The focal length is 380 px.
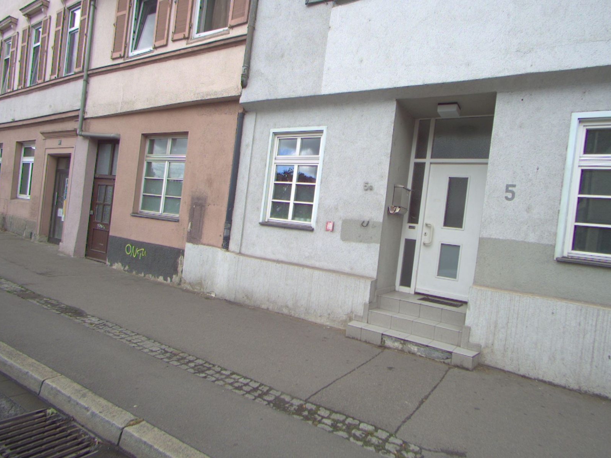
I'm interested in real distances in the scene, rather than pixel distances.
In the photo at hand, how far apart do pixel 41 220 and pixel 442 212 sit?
11.3 metres

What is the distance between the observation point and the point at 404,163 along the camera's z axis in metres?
6.07

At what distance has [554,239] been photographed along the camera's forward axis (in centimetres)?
440

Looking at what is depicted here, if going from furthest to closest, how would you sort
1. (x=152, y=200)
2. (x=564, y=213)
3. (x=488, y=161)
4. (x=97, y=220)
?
(x=97, y=220) > (x=152, y=200) > (x=488, y=161) > (x=564, y=213)

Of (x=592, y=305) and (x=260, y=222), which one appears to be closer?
(x=592, y=305)

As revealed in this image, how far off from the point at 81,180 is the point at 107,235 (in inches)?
63.7

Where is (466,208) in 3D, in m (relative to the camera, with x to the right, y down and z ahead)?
(2.51, -0.31, 5.81)

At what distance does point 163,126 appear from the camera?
847 centimetres

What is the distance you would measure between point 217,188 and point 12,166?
9.83 m

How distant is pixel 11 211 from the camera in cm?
1279

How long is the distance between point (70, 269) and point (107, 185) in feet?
8.00

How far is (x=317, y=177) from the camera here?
21.0 ft

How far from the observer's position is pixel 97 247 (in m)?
9.96

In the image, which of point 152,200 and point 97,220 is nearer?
point 152,200

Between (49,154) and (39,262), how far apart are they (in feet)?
13.5

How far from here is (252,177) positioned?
712 cm

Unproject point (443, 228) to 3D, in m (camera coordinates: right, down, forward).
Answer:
(2.22, -0.01, 6.01)

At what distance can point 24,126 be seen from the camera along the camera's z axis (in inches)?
489

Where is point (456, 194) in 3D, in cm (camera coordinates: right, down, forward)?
(292, -63, 721)

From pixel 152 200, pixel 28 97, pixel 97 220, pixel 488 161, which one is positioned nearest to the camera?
pixel 488 161

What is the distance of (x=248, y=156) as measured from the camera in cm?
717

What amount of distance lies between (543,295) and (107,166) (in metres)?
9.98

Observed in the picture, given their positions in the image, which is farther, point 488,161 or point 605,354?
point 488,161
